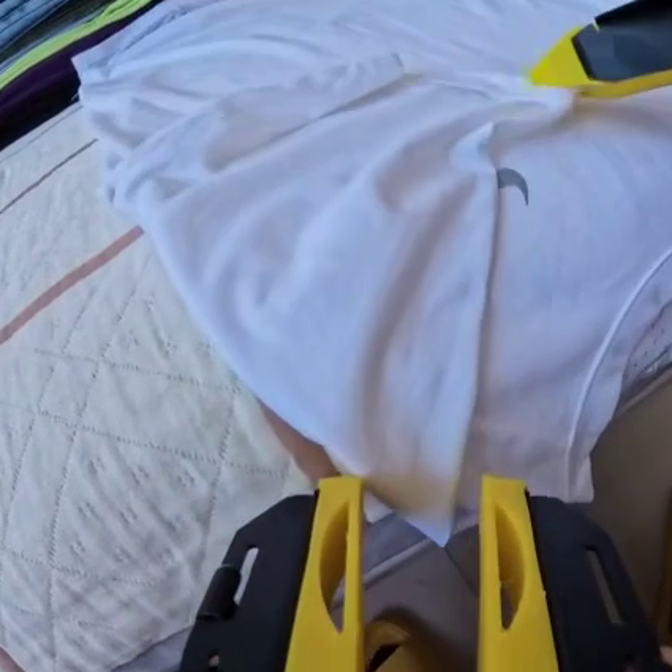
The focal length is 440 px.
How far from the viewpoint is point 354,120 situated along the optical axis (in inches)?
8.57

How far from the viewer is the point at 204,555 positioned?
16.1 centimetres

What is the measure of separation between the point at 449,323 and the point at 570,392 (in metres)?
0.069

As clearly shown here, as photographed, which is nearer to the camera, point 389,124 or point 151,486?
point 151,486

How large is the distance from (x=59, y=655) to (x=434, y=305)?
0.742 feet

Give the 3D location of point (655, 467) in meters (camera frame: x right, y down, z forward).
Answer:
(0.522, 0.182, 0.581)

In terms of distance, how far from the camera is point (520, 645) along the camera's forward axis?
0.190 feet

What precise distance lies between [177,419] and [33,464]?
7.0cm

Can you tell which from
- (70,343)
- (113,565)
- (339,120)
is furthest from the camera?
(339,120)

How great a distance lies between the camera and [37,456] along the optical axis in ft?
0.531

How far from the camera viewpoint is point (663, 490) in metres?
0.554

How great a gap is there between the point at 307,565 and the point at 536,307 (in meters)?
0.145

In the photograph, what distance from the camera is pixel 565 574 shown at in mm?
72

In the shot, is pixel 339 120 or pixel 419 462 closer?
pixel 419 462

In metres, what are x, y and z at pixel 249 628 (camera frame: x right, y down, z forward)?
(-0.018, 0.051, 0.068)

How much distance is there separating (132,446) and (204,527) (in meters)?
0.042

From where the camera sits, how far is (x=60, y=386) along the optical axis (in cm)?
17.4

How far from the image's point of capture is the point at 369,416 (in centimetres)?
16.7

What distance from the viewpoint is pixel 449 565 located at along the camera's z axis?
0.575 meters

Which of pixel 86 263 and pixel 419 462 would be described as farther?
pixel 86 263

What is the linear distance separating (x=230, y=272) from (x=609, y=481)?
671 millimetres

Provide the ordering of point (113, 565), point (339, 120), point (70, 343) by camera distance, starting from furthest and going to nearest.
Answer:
1. point (339, 120)
2. point (70, 343)
3. point (113, 565)

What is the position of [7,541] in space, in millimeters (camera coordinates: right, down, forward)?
(-145, 72, 148)
